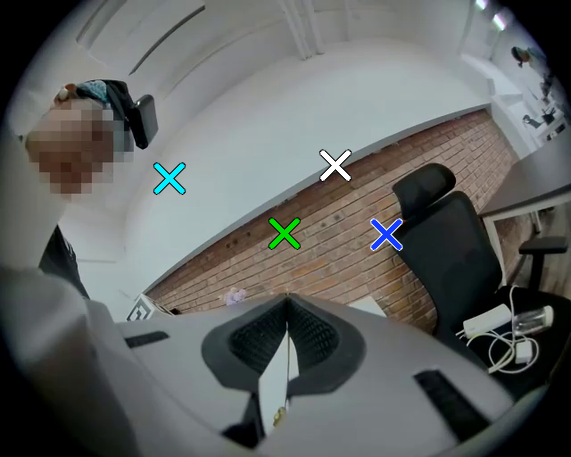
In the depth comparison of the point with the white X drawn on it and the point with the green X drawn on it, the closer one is the point with the white X drawn on it.
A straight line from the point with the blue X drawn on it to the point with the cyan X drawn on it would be 200 centimetres long.
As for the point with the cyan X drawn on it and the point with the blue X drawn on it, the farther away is the point with the cyan X drawn on it.
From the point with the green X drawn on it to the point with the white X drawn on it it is 48 centimetres.
